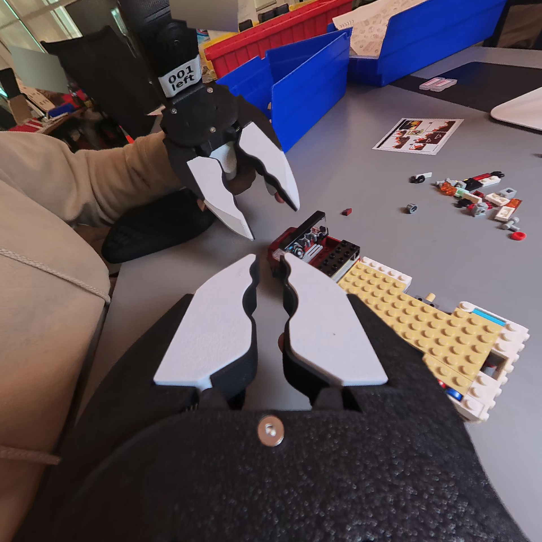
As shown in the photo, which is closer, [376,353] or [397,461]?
[397,461]

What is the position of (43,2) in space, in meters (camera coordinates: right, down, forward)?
(-4.344, -5.121, 4.344)

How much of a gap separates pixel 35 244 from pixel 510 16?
4503 mm

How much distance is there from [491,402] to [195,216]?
1.093 ft

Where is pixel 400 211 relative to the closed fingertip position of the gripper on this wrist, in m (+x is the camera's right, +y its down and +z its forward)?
(0.140, -0.056, 0.101)

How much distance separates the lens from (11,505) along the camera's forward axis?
156 mm

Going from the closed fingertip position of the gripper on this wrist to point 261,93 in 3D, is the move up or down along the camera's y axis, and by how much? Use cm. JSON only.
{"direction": "up", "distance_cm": 42.7}

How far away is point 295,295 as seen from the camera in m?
0.095

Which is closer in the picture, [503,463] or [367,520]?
[367,520]

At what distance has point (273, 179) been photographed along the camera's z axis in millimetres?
210

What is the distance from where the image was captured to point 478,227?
8.18 inches

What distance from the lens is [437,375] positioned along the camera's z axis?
0.434 feet

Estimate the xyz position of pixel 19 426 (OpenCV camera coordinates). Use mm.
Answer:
(-184, 114, 166)

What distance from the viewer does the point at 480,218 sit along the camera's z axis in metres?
0.213

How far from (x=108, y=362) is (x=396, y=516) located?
265mm

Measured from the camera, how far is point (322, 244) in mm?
201

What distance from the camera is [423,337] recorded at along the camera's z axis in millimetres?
147

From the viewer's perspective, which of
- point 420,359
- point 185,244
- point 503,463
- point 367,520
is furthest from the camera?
point 185,244

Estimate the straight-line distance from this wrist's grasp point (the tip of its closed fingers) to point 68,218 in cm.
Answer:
36.7

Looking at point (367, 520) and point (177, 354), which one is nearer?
point (367, 520)

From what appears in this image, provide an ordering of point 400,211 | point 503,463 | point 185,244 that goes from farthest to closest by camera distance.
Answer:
point 185,244
point 400,211
point 503,463

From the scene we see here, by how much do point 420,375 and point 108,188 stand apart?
0.449m

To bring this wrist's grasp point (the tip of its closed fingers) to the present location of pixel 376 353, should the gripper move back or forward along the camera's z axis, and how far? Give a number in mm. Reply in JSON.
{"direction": "back", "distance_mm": 74}

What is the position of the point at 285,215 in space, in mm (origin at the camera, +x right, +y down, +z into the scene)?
(19, -72, 295)

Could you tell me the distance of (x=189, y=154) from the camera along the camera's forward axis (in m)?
0.212

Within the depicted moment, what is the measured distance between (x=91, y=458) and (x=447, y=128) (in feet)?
1.512
